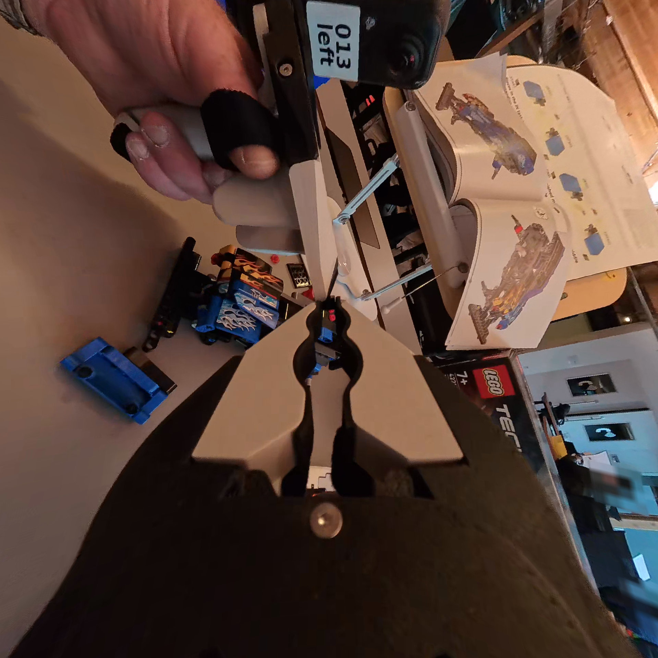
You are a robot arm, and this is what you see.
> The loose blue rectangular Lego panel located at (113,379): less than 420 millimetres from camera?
yes
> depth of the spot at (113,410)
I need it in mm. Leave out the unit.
172
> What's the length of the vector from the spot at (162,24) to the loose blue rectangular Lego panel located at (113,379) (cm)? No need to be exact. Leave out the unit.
18
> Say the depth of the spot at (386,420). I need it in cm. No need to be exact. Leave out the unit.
7
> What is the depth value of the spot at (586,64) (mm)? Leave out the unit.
4914
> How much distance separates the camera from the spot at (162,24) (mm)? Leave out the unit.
123
